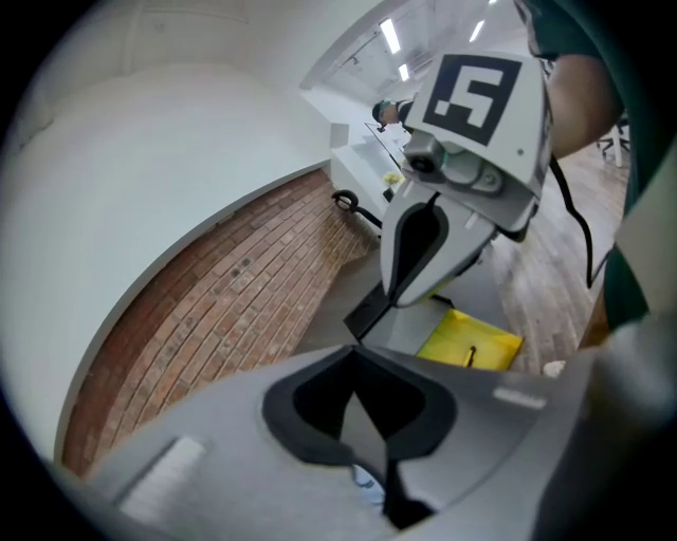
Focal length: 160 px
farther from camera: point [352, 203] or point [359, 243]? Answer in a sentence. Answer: Ranking point [352, 203] and point [359, 243] by depth, the farther comes out as point [359, 243].
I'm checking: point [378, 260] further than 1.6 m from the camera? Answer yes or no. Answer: no
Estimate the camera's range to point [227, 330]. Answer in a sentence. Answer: The distance from the camera to point [227, 330] comes out to 0.588 m.
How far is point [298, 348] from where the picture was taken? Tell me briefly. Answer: The camera sees point [298, 348] at a depth of 0.730 m.
